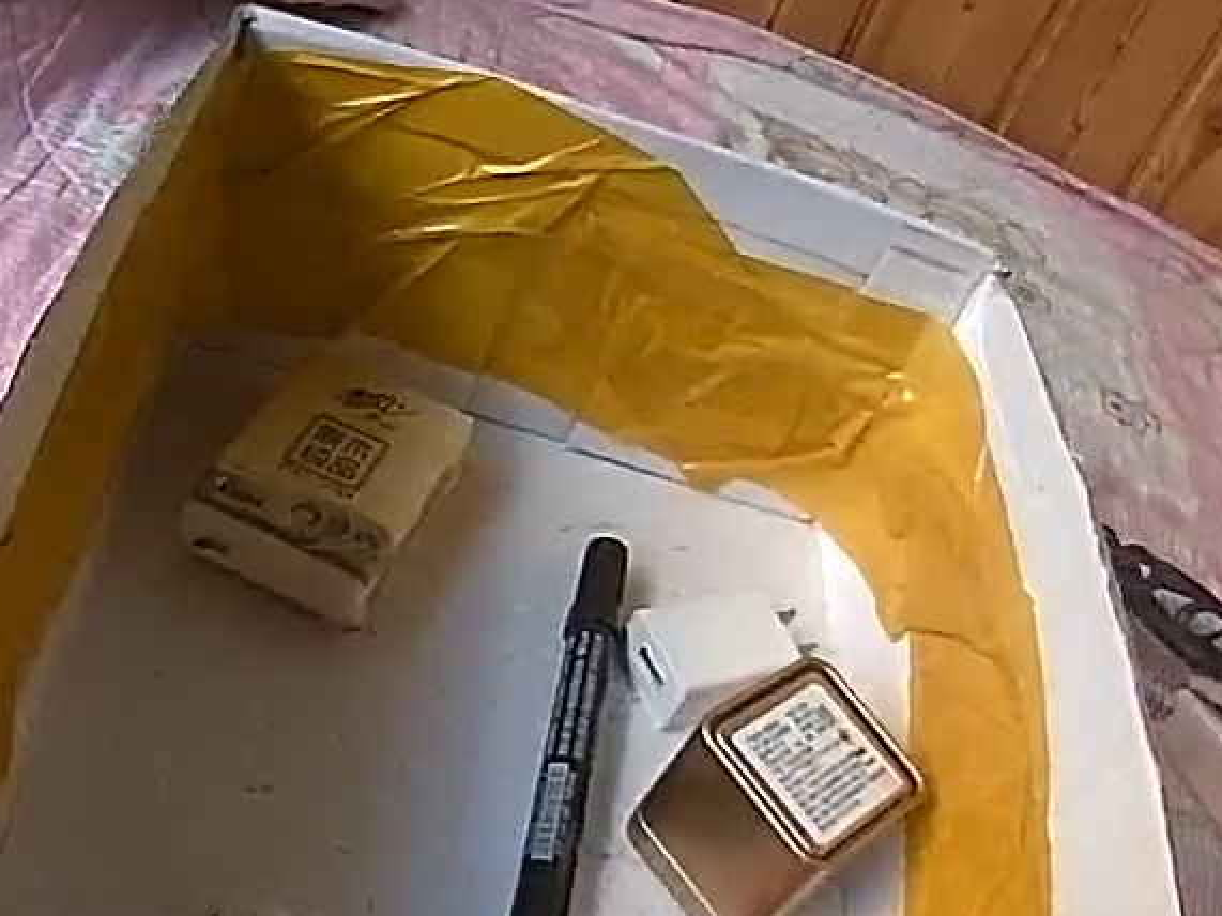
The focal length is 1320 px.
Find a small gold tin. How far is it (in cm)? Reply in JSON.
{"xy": [784, 784], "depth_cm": 30.0}
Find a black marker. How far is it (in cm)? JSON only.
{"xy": [593, 630], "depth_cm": 36.2}
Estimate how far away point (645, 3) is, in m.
0.63
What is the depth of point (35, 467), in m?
0.26
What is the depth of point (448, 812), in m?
0.33
